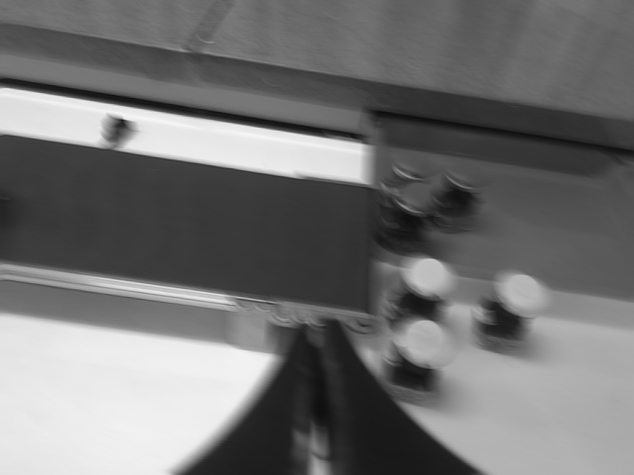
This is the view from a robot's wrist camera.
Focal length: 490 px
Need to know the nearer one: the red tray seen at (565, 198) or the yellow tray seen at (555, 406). The yellow tray.
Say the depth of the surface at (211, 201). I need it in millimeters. 439 mm.
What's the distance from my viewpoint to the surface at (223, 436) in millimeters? 70 mm.
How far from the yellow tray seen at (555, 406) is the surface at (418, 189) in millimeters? 217 mm.
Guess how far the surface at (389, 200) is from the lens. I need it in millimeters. 524 mm.
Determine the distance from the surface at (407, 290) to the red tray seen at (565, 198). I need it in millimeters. 311 mm.
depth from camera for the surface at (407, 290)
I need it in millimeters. 407 mm.
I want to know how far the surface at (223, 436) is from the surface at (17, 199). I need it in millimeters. 427 mm.
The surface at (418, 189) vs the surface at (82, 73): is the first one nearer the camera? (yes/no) Yes.
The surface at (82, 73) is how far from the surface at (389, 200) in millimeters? 426 mm.
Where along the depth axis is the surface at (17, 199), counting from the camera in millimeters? 419 mm.
